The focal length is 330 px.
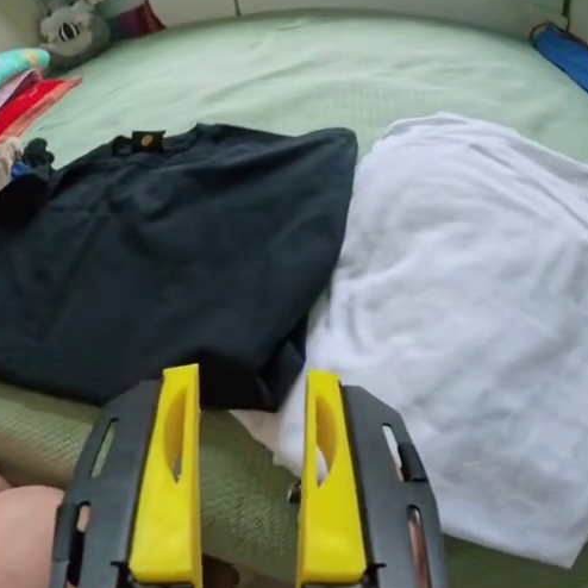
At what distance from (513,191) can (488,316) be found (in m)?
0.119

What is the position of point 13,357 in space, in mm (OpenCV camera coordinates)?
(-313, 52, 286)

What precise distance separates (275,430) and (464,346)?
12.7 cm

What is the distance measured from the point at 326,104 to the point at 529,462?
54.0 centimetres

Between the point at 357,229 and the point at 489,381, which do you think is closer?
the point at 489,381

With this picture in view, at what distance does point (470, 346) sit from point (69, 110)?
112.7 cm

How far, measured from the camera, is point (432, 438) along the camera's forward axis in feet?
0.526

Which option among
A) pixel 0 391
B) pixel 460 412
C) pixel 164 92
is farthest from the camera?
pixel 164 92

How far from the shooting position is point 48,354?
282 mm

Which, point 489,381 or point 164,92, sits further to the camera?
point 164,92

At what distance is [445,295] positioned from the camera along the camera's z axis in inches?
7.93

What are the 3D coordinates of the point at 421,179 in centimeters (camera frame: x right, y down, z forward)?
(10.3, -9.6, 26.0)

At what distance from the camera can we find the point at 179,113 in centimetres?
56.2

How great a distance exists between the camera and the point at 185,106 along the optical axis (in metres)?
0.580

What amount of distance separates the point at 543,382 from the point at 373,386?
0.108 meters

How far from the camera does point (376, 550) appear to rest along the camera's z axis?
54mm

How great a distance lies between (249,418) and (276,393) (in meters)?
0.028

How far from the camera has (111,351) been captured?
0.270 metres

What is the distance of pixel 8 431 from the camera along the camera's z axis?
0.252 m

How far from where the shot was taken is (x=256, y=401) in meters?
0.210

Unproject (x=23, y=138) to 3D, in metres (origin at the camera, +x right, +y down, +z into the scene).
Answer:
(-0.775, -0.529, 0.764)

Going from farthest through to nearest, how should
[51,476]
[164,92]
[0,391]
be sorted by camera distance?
1. [164,92]
2. [0,391]
3. [51,476]

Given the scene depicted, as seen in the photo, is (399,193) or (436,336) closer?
(436,336)
